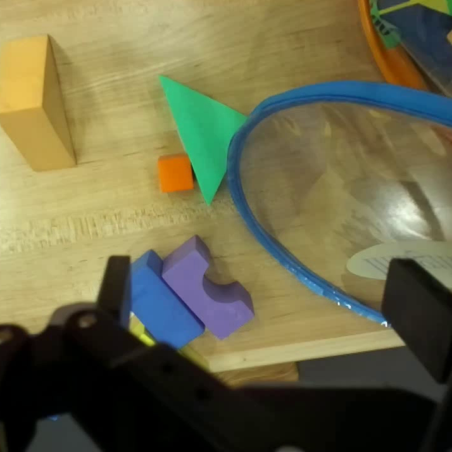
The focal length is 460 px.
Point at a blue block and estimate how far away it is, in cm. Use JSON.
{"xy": [171, 324], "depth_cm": 38.1}
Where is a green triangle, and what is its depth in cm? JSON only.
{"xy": [208, 121], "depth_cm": 33.6}
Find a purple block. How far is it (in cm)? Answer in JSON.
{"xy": [219, 304], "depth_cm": 37.5}
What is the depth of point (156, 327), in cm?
38.2
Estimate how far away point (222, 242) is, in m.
0.41
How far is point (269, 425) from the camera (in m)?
0.07
